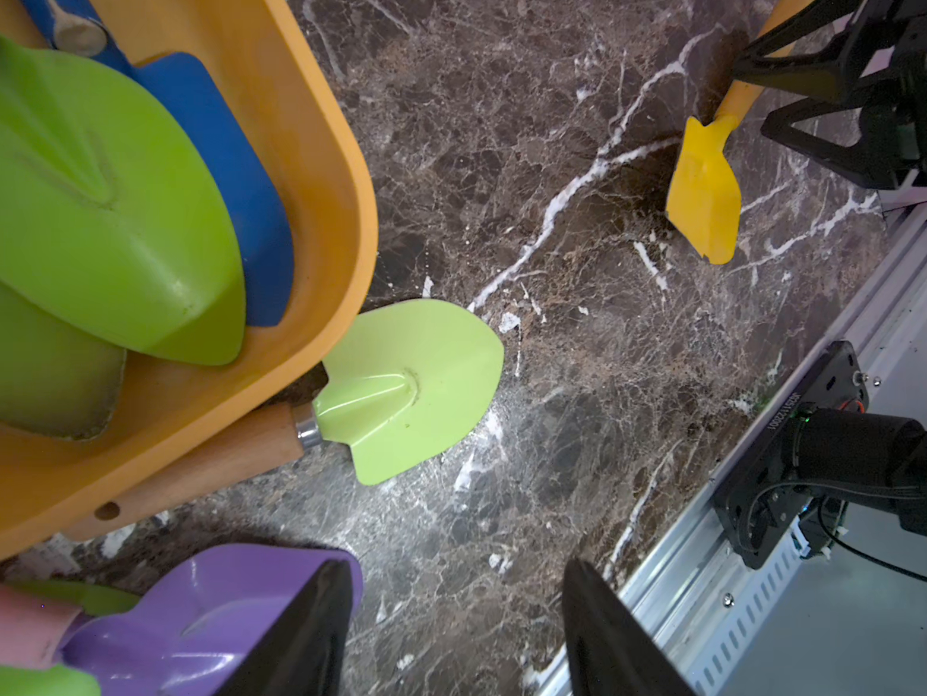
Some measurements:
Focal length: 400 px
Q: How far am I from the purple shovel at (195, 617), measured at the fingertips? Give it in centimetres. Format: JSON
A: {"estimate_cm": 11.4}
Q: Do you need to move left to be aligned with the light green shovel at (412, 389)? Format: JSON
A: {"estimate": true}
Q: Up or down in my own frame, to aim at the yellow shovel at (704, 191)? Format: JSON
A: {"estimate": "up"}
Q: Looking at the gripper, is the yellow shovel at (704, 191) off to its left or its right? Format: JSON
A: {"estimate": "right"}
Q: Along the gripper's forward direction, how far do the fingertips have left to the yellow shovel at (704, 191)? Give it in centimetres. Format: JSON
A: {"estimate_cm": 21.6}
Q: In the direction the gripper is pointing, how far off is the light green shovel at (412, 389)? Give it in centimetres. Format: JSON
A: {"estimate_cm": 9.7}
